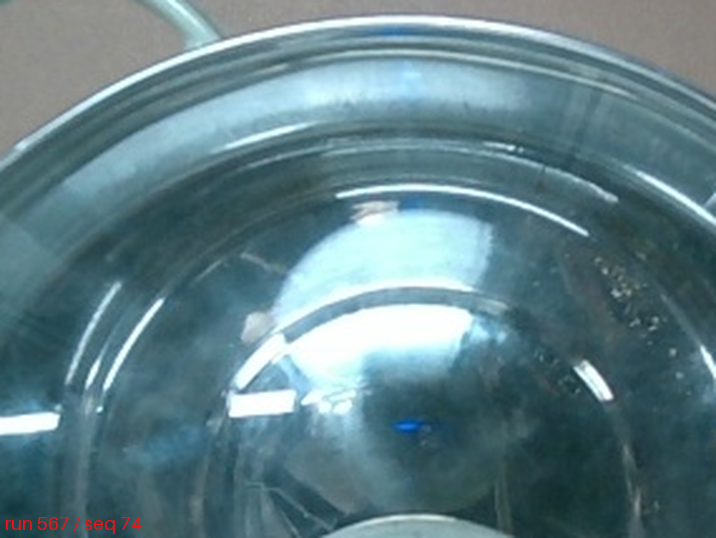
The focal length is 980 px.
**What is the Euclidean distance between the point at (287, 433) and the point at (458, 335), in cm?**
It comes to 5.0 cm.

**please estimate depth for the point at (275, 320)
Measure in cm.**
It's 24.2 cm away.

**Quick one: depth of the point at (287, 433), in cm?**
24.8 cm.

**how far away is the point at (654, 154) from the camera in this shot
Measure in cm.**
Estimated at 19.1 cm.

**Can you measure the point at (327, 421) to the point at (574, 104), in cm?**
The distance is about 10.4 cm.

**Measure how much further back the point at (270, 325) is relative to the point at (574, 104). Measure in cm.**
Roughly 5.2 cm.

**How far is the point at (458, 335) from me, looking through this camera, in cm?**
About 24.4 cm from the camera.

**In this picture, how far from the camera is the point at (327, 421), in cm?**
Close to 24.8 cm.

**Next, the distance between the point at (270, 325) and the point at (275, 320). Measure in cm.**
It's about 0.2 cm.

